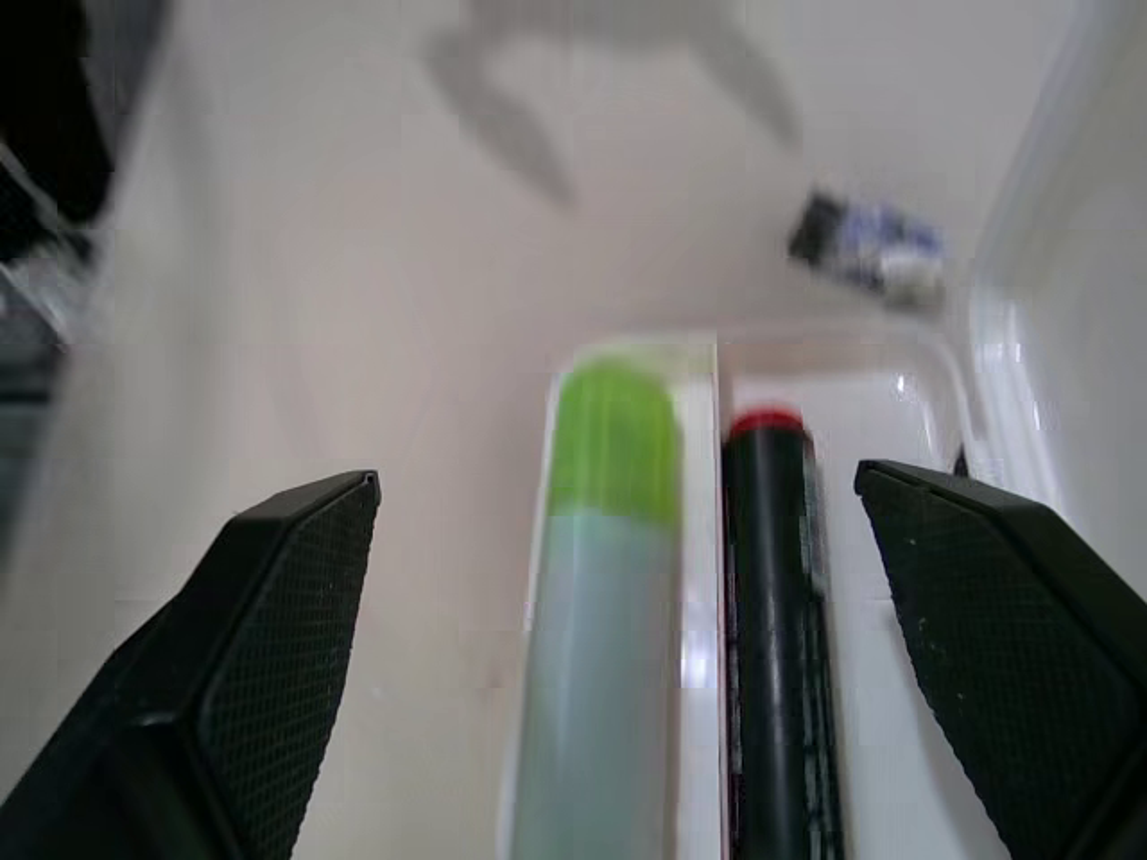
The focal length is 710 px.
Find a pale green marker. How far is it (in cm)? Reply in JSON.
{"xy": [595, 774], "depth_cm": 13.3}
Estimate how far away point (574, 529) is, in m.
0.151
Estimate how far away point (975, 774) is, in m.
0.073
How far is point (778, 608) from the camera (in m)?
0.143
